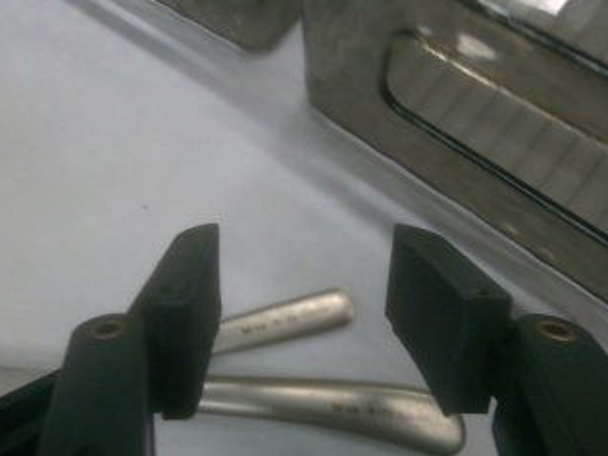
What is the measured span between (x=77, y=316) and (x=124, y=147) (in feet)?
0.230

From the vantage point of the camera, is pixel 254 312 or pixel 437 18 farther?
pixel 254 312

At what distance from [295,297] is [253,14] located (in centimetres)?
10.7

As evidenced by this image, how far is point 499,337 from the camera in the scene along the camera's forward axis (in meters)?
0.073

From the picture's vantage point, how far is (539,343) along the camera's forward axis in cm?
6.5

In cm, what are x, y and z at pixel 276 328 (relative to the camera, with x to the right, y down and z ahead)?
(-1.0, 3.4, 14.2)

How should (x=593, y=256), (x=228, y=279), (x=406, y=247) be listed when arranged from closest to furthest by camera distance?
(x=406, y=247)
(x=593, y=256)
(x=228, y=279)

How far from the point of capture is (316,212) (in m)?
0.156

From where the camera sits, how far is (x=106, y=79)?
17.8 cm

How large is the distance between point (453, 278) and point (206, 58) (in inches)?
5.85

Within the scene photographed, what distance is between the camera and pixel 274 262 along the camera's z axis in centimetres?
15.1

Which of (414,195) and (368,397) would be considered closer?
(368,397)

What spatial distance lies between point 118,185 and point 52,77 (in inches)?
2.65

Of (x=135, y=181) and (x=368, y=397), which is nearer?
(x=368, y=397)

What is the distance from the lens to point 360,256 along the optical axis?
0.150 m

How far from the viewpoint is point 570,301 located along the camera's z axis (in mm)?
143

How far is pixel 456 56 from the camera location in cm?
9.9

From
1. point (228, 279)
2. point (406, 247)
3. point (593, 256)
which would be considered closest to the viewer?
point (406, 247)

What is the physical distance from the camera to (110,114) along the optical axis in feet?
0.567

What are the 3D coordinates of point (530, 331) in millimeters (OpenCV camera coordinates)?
(35, 16, 68)

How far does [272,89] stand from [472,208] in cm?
9.0

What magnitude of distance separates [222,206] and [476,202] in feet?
0.293

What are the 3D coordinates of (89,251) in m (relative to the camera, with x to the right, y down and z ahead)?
(-0.083, 0.009, 0.154)
